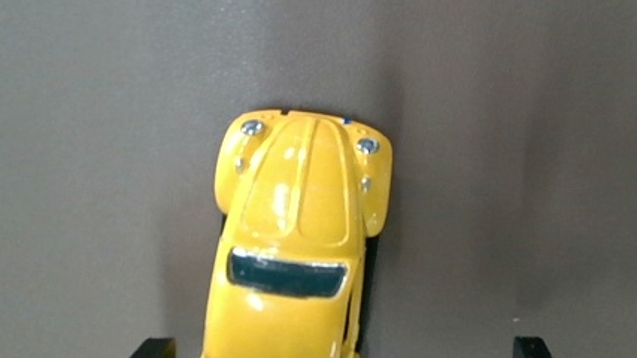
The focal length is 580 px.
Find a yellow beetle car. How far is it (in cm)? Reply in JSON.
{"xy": [288, 272], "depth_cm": 14.5}
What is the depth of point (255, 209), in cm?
14.7
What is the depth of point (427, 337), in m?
0.180
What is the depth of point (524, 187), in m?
0.173
